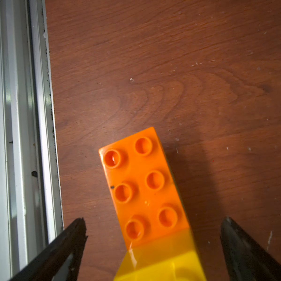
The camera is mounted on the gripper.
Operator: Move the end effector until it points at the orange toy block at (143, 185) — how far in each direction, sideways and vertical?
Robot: 6 mm left and 32 mm up
